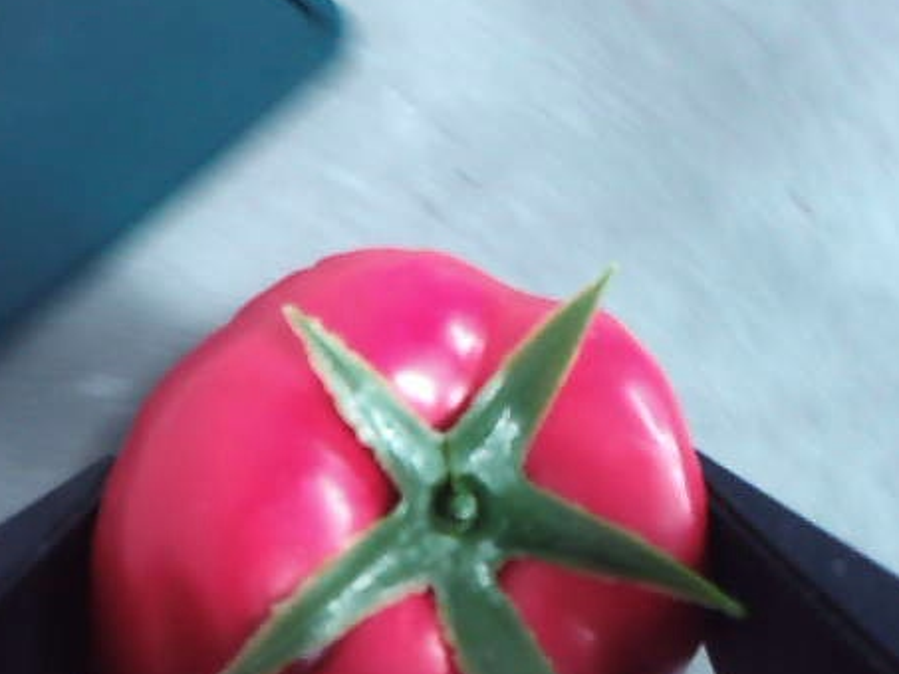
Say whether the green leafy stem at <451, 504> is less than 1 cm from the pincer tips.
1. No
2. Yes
1.
